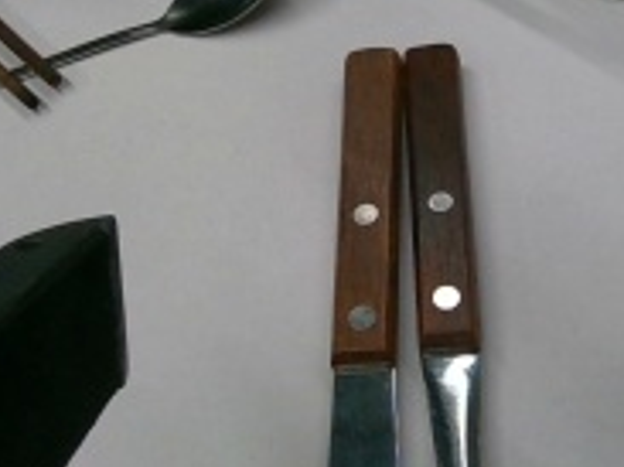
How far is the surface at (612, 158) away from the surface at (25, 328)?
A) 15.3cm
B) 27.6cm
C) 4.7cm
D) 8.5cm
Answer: A
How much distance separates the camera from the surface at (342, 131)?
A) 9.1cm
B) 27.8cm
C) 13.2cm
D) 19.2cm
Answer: D
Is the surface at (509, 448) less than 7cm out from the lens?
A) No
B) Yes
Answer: A
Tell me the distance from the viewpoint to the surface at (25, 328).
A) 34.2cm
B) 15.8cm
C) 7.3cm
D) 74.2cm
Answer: C
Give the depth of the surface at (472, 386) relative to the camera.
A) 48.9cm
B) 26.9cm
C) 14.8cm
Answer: C
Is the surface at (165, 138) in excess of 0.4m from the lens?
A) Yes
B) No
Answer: B
